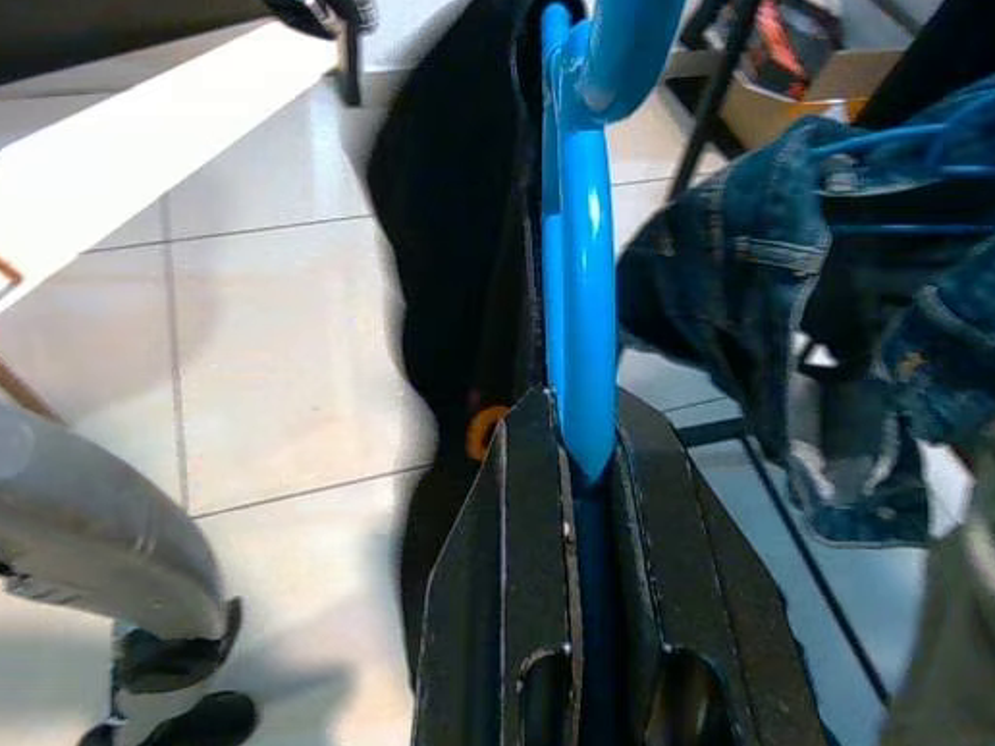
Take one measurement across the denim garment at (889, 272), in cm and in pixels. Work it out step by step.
True size ≈ 18.4 cm
Edge pixels: (856, 129), (928, 439)
Apparent size = √((928 − 856)² + (439 − 129)²) = 318 px
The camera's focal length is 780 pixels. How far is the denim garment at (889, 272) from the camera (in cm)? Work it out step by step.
Distance = focal length × true size ÷ apparent size = 780 × 18.4 ÷ 318 = 45.1 cm
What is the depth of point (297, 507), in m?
1.05
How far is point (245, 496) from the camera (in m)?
1.04
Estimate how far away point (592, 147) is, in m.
0.09
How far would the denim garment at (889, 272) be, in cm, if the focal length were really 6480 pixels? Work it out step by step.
Distance = focal length × true size ÷ apparent size = 6480 × 18.4 ÷ 318 = 374.9 cm
